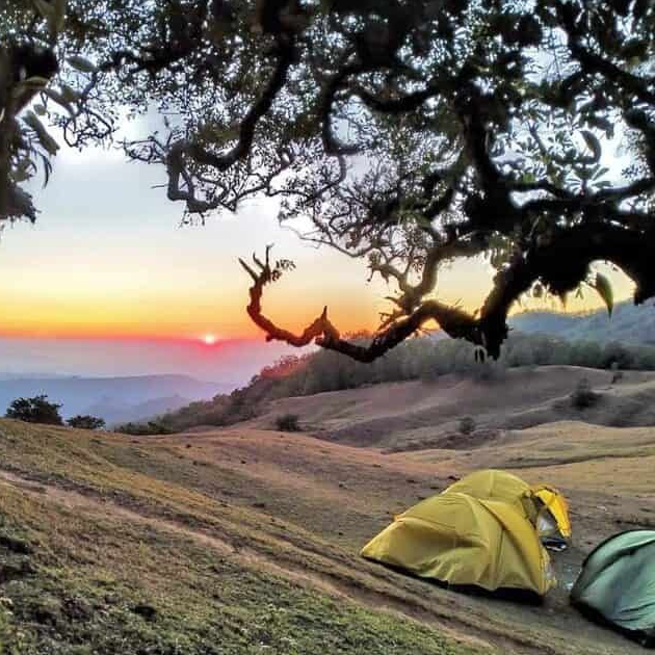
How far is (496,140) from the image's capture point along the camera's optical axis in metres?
4.76

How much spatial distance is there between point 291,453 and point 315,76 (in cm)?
1126

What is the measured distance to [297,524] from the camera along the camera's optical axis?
11.0 meters

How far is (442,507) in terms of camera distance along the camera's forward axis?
31.7 ft

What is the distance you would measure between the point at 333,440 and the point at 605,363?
25.0 metres

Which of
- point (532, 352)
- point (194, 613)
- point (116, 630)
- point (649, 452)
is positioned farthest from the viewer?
point (532, 352)

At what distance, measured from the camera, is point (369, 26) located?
197 inches

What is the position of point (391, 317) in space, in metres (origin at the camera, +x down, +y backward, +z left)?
(-0.07, -4.80, -0.45)

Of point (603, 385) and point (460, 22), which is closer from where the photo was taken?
point (460, 22)

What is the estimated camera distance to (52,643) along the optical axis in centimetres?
336

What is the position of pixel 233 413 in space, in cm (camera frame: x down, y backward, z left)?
(574, -4527, 628)

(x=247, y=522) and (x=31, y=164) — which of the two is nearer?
(x=31, y=164)

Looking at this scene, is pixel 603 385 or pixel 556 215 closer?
pixel 556 215

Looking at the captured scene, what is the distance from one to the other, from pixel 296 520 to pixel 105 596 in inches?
290

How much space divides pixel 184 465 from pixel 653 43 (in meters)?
11.1

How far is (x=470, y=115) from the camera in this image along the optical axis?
4657mm

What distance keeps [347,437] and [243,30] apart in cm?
2860

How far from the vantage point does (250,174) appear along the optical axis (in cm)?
755

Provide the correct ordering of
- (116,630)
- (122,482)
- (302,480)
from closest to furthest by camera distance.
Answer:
(116,630) < (122,482) < (302,480)

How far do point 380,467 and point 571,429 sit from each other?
13.3 metres

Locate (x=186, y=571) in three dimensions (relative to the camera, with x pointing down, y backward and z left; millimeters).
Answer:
(1961, -5451, 1132)

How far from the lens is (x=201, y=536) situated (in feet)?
22.1

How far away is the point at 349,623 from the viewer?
16.7 ft
